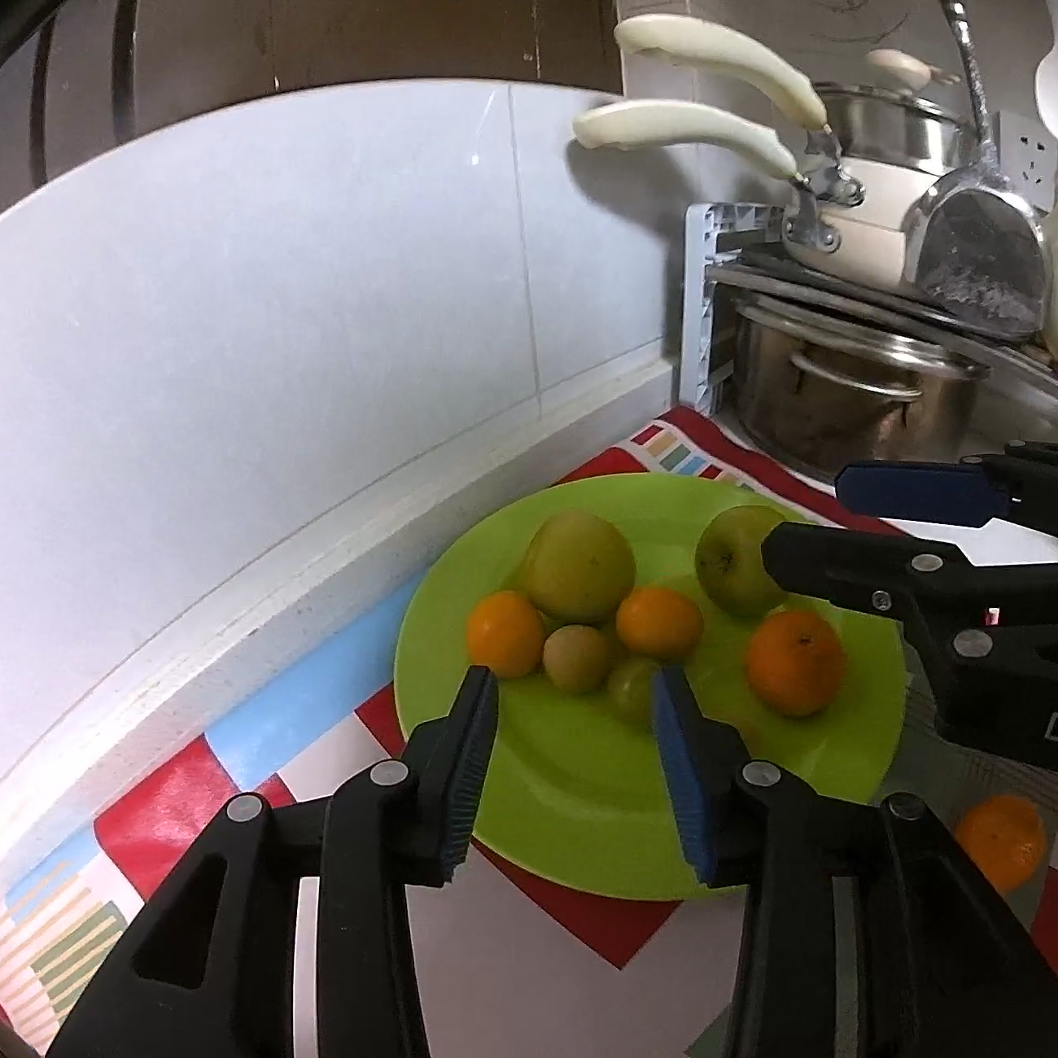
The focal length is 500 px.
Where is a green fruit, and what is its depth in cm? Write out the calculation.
Location: (736, 582)
Endpoints: (739, 506), (741, 616)
Size in pixels = √((741 - 739)² + (616 - 506)²) = 110 px
Actual size ≈ 4.8 cm
Depth = focal length · actual size / size in pixels = 500 · 4.8 / 110 = 21.8 cm
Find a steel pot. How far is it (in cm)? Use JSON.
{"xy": [826, 391], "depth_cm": 26.7}
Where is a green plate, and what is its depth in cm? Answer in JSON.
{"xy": [573, 802], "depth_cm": 16.1}
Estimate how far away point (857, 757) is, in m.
0.156
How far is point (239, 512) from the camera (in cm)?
17.6
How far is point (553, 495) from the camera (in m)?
0.277
